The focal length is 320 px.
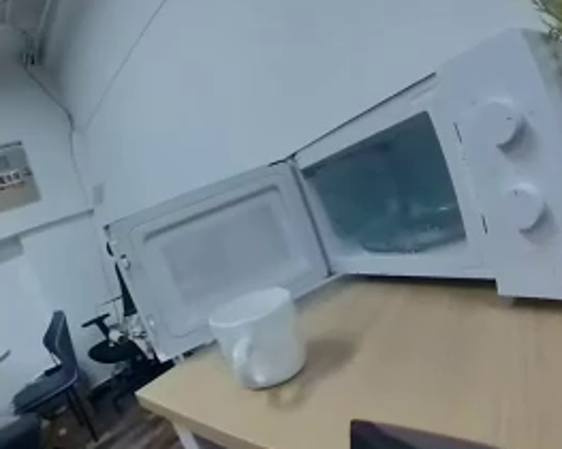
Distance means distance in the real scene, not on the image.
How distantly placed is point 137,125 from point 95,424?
2057 millimetres

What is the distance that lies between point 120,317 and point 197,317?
84.53 inches

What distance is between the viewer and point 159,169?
1.943m

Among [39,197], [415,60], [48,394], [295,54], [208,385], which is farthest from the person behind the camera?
[39,197]

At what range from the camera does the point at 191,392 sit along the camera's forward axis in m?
0.374

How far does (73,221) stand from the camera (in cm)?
236.8

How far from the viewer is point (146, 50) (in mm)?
1703

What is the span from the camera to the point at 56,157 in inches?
92.69

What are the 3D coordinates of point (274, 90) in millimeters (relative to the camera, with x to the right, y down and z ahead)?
(-11, -560, 1351)

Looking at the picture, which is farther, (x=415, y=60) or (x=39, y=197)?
(x=39, y=197)

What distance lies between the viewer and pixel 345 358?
14.14 inches

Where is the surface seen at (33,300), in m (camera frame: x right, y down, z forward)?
(-1.903, 0.566, 1.969)

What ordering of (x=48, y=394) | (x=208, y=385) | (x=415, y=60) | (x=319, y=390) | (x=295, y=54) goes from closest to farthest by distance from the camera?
(x=319, y=390), (x=208, y=385), (x=415, y=60), (x=295, y=54), (x=48, y=394)

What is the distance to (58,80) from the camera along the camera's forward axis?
2.412m

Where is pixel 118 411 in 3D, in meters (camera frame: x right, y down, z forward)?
(-1.051, 1.280, 1.771)

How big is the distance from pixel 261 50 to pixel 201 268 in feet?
3.725

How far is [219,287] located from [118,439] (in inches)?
65.11

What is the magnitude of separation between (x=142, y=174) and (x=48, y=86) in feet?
5.103

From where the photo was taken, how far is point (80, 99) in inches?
89.46

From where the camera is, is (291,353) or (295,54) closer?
(291,353)

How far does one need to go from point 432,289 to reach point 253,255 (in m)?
0.296

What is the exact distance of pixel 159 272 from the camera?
0.488m

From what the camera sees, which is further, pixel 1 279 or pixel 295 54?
pixel 1 279
